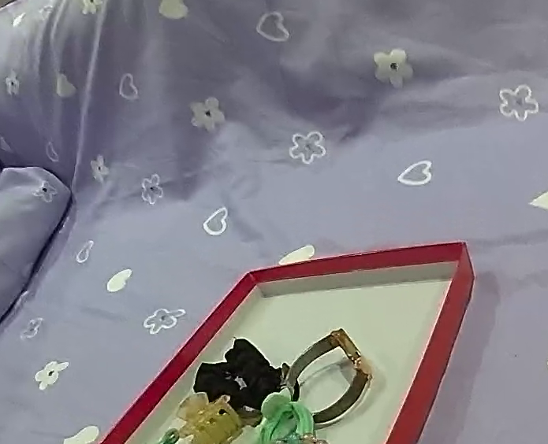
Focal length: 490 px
Question: What's the camera depth reading for point (483, 41)?
A: 17.4 centimeters
B: 47.1 centimeters
C: 28.7 centimeters
Answer: B

Question: is point (50, 170) closer than 43 centimeters to the camera
A: No
B: Yes
Answer: A

Question: Point (175, 11) farther than point (182, 338) by?
A: 15.9 centimeters
B: 34.3 centimeters
C: 7.4 centimeters
Answer: A

Question: Hey, which is nearer the camera, point (379, 113) or point (354, 323)?
A: point (354, 323)
B: point (379, 113)
Answer: A

